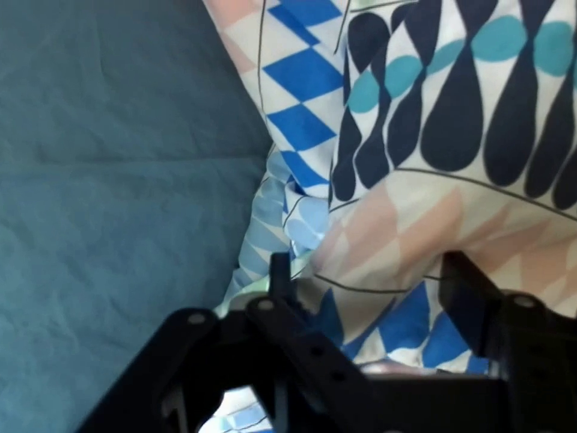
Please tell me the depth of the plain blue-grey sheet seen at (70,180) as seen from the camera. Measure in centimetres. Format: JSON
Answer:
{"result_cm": 24.1}
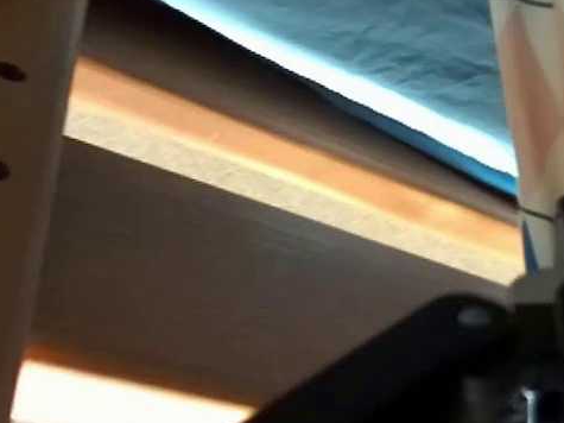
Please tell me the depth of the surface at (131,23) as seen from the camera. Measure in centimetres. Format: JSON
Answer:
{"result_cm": 48.4}
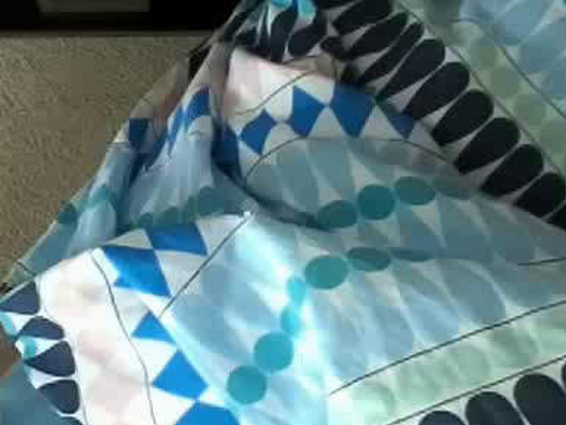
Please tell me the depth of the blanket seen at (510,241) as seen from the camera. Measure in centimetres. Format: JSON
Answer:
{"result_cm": 49.0}
